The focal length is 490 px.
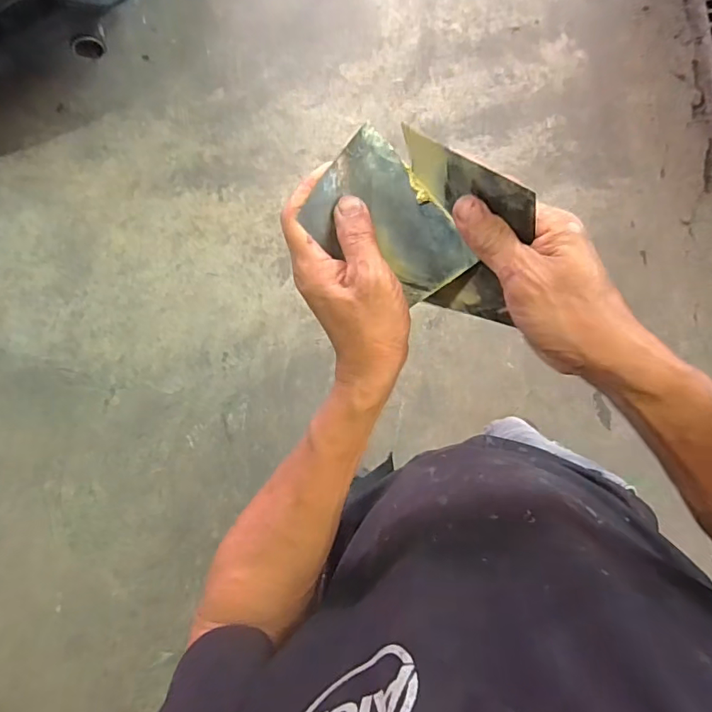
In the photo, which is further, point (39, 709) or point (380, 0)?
point (380, 0)

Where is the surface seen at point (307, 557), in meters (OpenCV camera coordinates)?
(-0.037, 0.153, 0.372)

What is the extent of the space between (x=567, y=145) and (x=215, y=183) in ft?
3.581

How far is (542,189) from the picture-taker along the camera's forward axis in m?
1.528

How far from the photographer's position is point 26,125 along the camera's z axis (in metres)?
1.668

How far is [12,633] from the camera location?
144.0cm

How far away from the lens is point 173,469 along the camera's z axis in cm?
147.6

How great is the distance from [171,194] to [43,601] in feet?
4.243

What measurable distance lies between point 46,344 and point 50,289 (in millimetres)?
178

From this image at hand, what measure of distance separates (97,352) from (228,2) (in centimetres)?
126.2

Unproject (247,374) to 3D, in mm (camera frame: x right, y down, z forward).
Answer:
(-322, 55, 1461)

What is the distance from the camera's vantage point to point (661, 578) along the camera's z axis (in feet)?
1.013

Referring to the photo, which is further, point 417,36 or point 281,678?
point 417,36

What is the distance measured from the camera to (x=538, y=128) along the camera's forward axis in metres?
1.492

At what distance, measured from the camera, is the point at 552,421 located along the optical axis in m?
1.359

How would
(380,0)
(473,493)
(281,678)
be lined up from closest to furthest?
1. (281,678)
2. (473,493)
3. (380,0)

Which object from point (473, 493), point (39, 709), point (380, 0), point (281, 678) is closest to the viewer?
point (281, 678)

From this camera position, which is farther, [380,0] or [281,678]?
[380,0]

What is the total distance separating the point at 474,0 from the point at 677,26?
61.8 cm

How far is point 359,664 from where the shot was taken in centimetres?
27.9

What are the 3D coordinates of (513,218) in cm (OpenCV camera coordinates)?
(9.5, -8.3, 29.6)

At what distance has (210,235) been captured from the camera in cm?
150.9

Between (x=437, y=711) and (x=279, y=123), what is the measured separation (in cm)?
164.6
